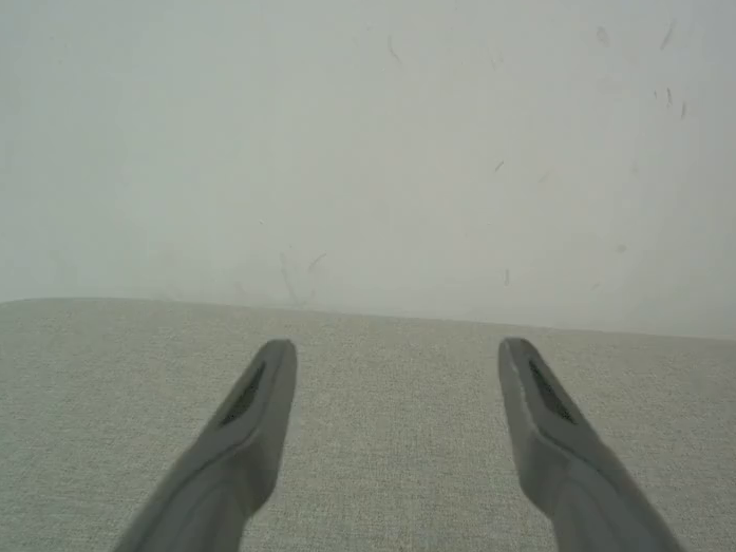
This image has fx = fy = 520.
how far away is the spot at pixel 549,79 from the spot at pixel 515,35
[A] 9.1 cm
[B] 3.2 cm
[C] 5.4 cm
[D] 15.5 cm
[C]
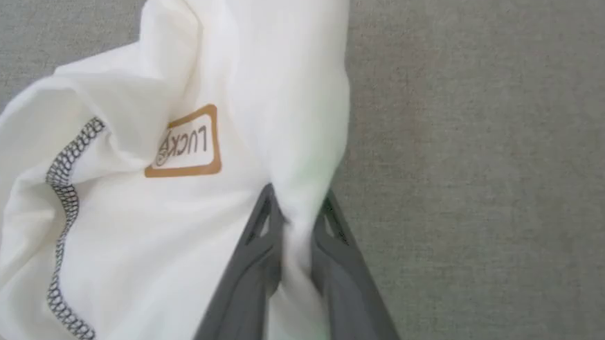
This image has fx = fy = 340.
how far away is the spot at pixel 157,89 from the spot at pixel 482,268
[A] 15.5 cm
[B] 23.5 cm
[A]
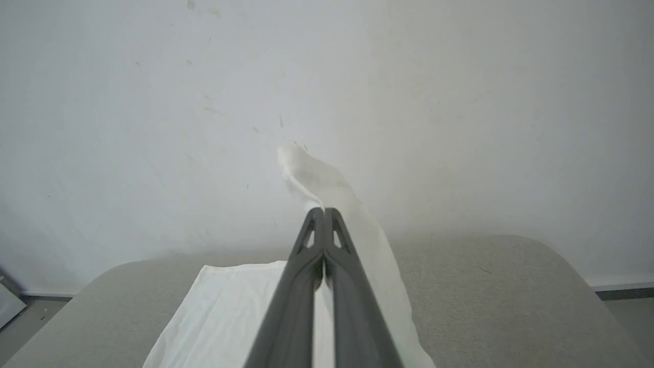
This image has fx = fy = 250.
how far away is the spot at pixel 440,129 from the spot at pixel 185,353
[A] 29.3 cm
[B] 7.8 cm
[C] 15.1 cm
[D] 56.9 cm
[D]
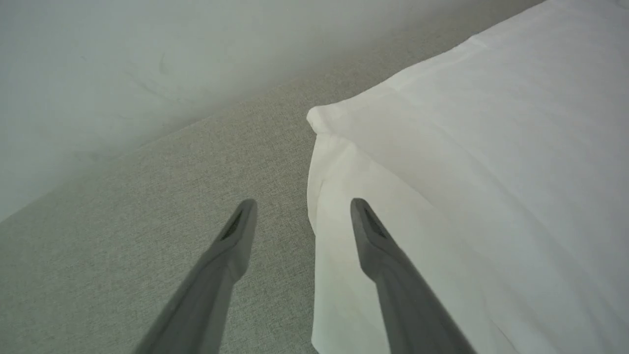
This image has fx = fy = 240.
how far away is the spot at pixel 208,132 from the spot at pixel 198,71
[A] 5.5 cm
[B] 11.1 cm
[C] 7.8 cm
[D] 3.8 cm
[B]
